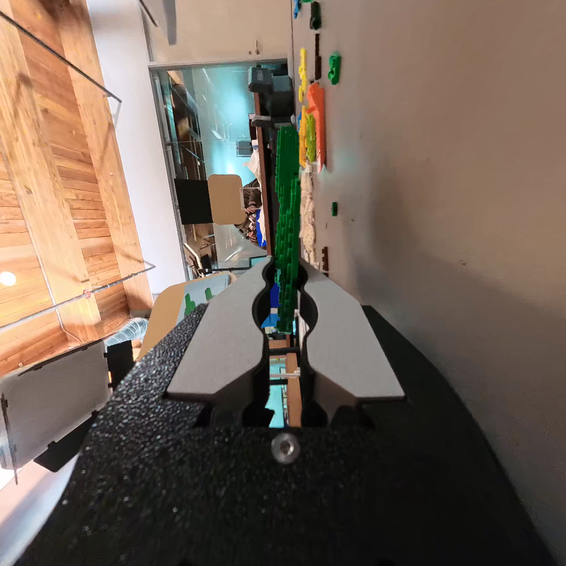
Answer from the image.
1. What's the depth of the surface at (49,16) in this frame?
9.8 feet
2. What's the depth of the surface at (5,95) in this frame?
7.4 feet
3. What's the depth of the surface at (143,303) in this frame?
13.5 feet
